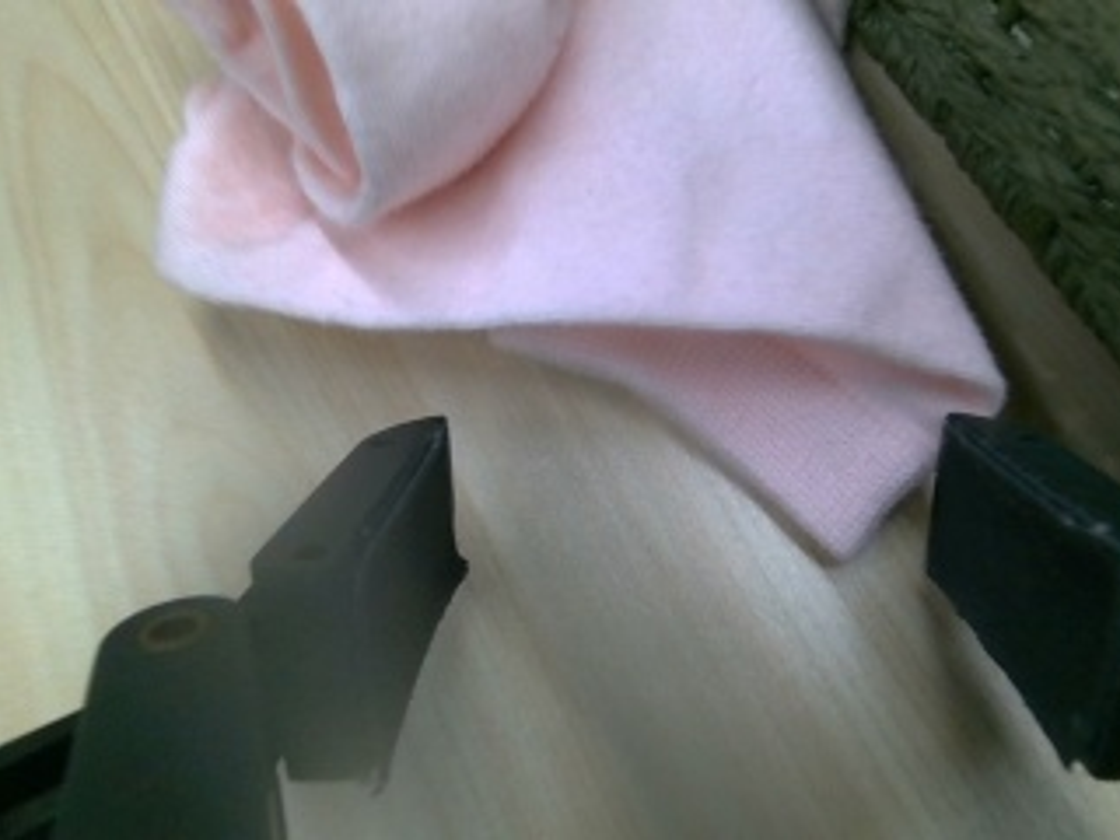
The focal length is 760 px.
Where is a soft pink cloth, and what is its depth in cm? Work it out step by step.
Location: (582, 176)
Edge pixels: (173, 278), (946, 278)
Span in pixels = 946 − 173 = 773 px
Actual span ≈ 11.6 cm
Depth = focal length × actual span / span in pixels = 760 × 11.6 / 773 = 11.4 cm
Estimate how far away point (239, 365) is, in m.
0.124
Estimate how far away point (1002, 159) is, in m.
0.113
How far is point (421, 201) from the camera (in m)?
0.114
